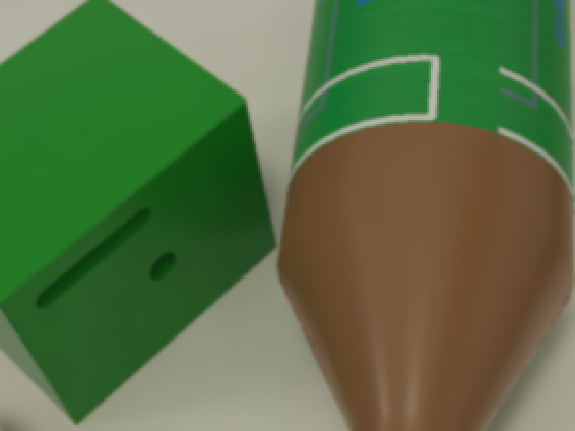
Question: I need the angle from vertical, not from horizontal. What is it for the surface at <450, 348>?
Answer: 55 deg.

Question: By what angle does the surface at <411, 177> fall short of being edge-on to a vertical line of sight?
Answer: 86 deg.

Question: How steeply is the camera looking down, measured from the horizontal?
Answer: 54 deg.

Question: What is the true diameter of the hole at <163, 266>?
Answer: 0.008 m.

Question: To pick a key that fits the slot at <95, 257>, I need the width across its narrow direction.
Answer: 0.006 m.

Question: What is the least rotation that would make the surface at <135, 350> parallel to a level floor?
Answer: 90 deg.

